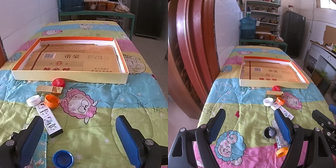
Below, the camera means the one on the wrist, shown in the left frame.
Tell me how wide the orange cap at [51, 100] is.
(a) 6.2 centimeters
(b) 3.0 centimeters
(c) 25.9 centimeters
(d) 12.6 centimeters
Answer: b
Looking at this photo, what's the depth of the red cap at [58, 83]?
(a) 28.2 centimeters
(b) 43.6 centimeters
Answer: a
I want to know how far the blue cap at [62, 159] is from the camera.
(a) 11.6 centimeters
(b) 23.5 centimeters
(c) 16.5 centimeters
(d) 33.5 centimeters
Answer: c
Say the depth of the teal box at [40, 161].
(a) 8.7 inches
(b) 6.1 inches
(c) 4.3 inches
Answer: b
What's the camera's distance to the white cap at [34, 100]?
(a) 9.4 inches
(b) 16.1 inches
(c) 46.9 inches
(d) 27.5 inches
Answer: a
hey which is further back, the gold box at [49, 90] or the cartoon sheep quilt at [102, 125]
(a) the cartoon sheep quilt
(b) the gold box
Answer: b
